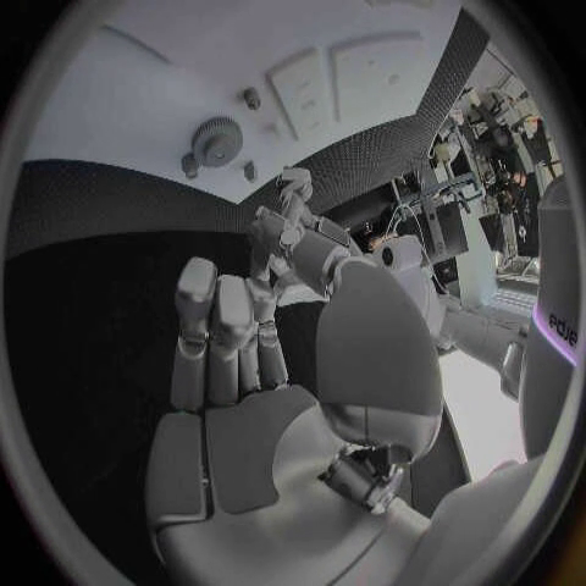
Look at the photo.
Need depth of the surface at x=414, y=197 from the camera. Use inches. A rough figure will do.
35 inches
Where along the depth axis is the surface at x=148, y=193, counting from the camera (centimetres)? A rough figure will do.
17 centimetres
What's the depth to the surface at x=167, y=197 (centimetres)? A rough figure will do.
20 centimetres
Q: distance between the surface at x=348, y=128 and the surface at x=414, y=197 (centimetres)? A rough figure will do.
107 centimetres
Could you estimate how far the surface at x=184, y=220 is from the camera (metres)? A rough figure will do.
0.29 metres
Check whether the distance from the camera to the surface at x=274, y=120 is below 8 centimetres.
no
